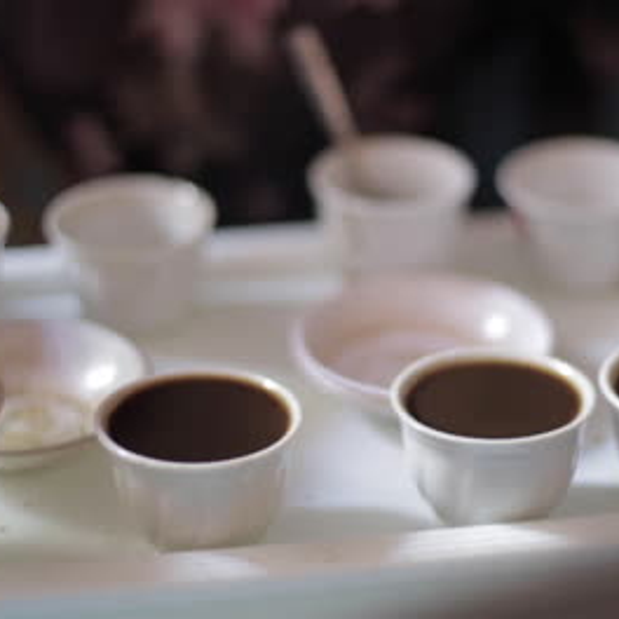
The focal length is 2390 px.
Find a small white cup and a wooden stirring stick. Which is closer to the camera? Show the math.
Small white cup: pixel (200, 484), depth ≈ 74.1 cm
Wooden stirring stick: pixel (327, 97), depth ≈ 93.8 cm
Depths: 74.1 < 93.8
Closer: small white cup
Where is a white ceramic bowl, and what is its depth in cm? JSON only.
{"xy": [409, 331], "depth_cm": 88.8}
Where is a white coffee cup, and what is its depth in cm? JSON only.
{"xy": [491, 460], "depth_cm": 75.0}
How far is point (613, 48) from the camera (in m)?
1.011
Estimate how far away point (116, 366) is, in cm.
83.7
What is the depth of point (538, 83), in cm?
102.8
